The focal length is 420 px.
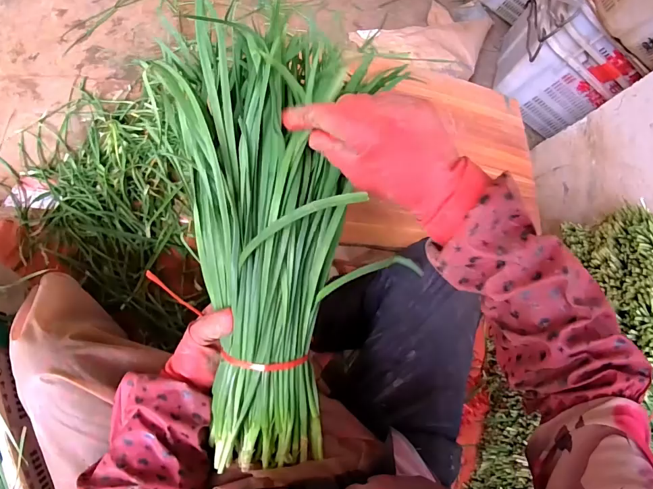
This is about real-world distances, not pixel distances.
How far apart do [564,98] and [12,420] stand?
148.7 centimetres

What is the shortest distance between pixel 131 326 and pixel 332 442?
528 mm

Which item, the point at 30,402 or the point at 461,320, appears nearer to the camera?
the point at 30,402

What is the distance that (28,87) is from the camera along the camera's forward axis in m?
0.828

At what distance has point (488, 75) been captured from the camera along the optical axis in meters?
1.247

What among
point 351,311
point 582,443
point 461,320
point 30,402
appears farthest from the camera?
point 351,311

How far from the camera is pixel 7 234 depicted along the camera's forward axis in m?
0.722

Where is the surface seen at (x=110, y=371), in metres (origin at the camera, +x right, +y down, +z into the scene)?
(-0.229, 0.133, 0.382)

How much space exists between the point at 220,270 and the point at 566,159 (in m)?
1.051

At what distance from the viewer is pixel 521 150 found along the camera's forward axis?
82.1cm

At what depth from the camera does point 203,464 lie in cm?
36.9

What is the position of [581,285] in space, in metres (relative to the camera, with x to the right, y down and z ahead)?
(0.203, 0.028, 0.283)

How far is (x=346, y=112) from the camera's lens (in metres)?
0.282

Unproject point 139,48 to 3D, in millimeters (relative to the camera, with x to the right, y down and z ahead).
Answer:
(-481, -528, 927)

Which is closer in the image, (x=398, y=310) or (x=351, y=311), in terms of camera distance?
(x=398, y=310)

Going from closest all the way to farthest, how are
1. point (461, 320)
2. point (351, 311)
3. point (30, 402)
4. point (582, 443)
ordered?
point (582, 443)
point (30, 402)
point (461, 320)
point (351, 311)

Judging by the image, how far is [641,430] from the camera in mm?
221

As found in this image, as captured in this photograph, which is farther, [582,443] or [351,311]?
[351,311]

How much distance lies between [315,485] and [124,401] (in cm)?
20.6

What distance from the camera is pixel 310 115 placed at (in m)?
0.296

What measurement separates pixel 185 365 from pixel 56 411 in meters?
0.148

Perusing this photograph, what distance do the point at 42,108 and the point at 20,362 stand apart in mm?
801

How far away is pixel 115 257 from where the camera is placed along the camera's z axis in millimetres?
763
